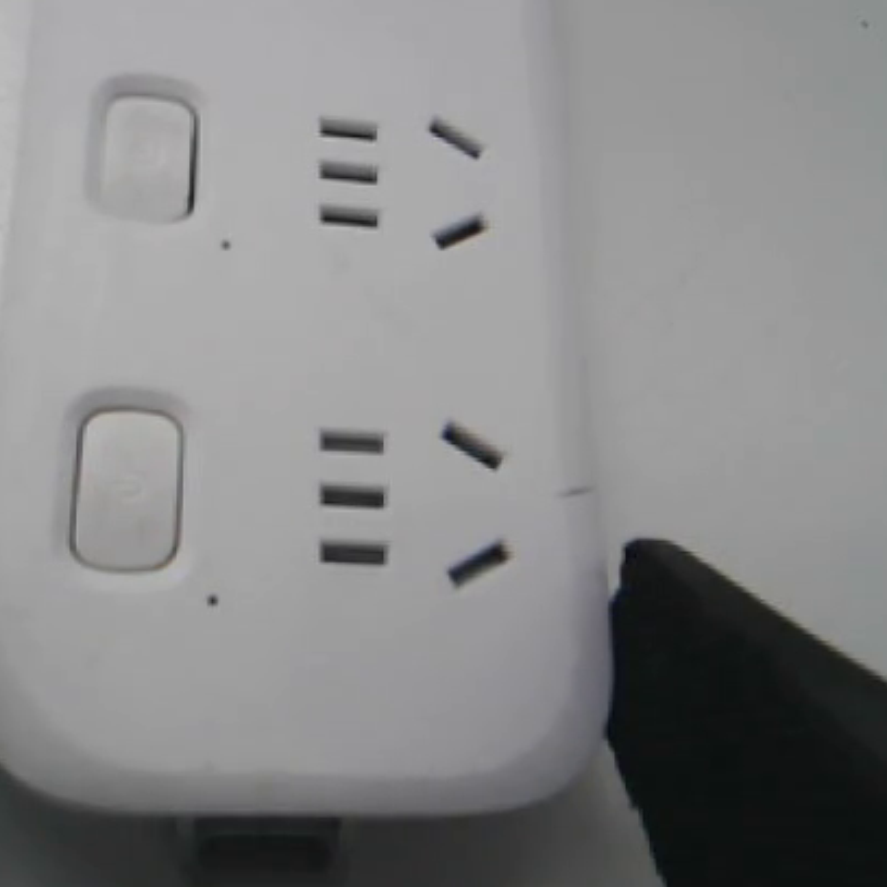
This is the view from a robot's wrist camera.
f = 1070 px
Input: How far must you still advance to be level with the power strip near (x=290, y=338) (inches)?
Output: 0.7 inches
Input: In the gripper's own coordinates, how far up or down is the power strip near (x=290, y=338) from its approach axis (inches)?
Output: 1.3 inches up
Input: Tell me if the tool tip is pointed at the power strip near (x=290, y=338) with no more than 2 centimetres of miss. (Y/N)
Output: N
